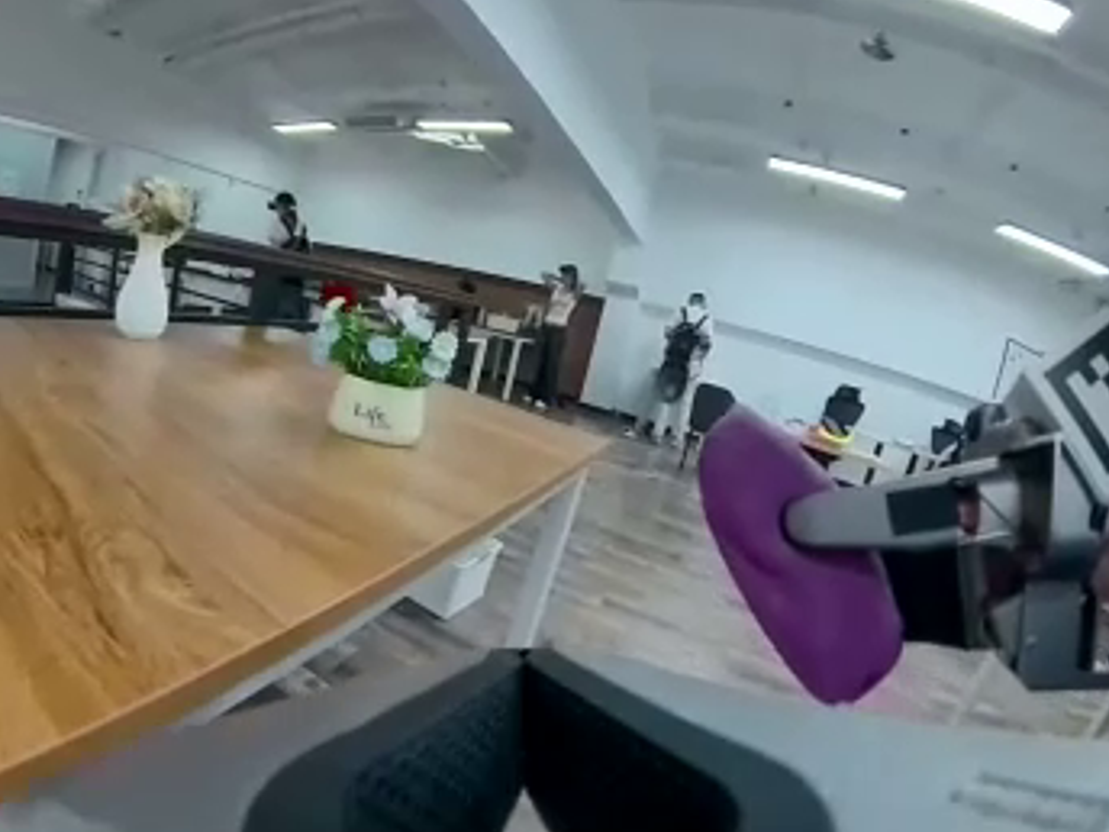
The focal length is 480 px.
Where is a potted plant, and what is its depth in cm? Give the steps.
Pixel: (388, 346)
Edges: (313, 339), (424, 383)
Size in the image = √((424 - 313)² + (383 - 339)²) = 119 px
True size ≈ 15.4 cm
Distance from the camera = focal length × true size / size in the image = 480 × 15.4 / 119 = 62.1 cm
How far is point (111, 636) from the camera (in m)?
0.200
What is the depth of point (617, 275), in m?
5.187
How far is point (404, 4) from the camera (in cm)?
339.3
